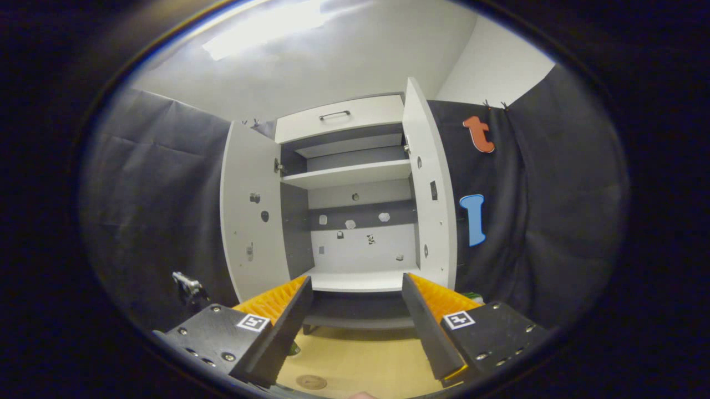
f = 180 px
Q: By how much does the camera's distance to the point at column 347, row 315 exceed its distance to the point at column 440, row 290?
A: Depth-wise, the point at column 347, row 315 exceeds the point at column 440, row 290 by 56.1 cm.
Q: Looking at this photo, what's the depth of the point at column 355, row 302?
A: The distance from the camera to the point at column 355, row 302 is 77.0 cm.
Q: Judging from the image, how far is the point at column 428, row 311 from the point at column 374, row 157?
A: As the crow flies, the point at column 428, row 311 to the point at column 374, row 157 is 84.9 cm.
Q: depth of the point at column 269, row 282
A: The distance from the camera to the point at column 269, row 282 is 46.8 cm.
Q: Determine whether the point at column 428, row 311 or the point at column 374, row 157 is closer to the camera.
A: Comparing the point at column 428, row 311 and the point at column 374, row 157, the smaller distance from the camera belongs to the point at column 428, row 311.
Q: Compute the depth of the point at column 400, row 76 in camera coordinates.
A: The point at column 400, row 76 is at a depth of 168.4 cm.
